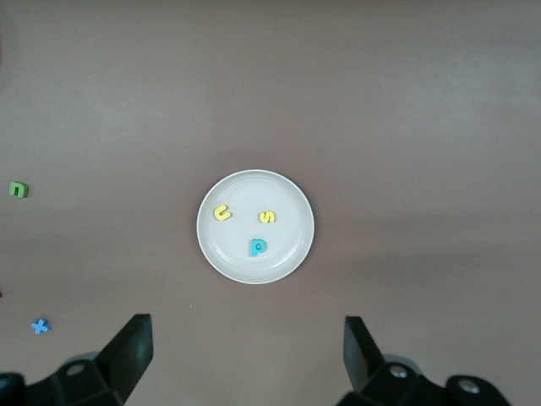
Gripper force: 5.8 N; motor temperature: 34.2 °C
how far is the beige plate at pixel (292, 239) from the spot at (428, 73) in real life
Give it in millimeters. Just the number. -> 360
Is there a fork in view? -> No, there is no fork in view.
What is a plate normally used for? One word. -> Eating
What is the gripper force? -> It's 5.8 N.
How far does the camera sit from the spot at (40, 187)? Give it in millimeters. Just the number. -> 561
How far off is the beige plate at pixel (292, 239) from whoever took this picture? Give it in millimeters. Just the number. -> 572
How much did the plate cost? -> Can't tell from the photo.
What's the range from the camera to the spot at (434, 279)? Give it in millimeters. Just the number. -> 591
